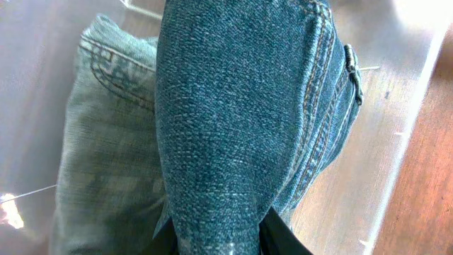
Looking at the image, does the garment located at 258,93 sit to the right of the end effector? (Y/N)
Y.
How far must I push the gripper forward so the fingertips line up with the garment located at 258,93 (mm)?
~9 mm.
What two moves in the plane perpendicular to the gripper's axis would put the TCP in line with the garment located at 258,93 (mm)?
Right: 12 mm; up: 47 mm.
